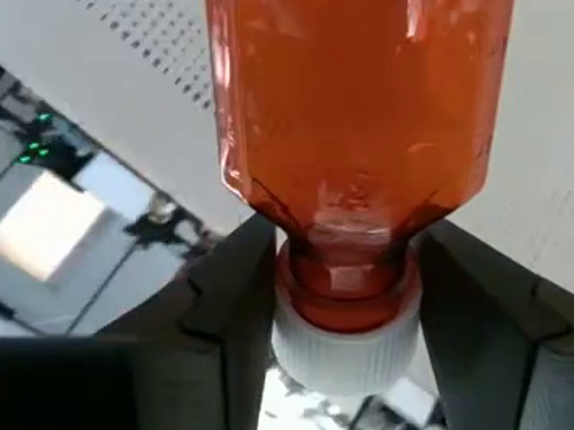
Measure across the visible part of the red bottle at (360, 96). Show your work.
Actual span ~ 4.4 cm
Edge pixels: (215, 96), (497, 96)
Apparent span = 497 - 215 = 282 px
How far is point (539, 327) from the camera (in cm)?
6.2
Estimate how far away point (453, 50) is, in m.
0.073
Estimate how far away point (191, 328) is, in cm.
6.1
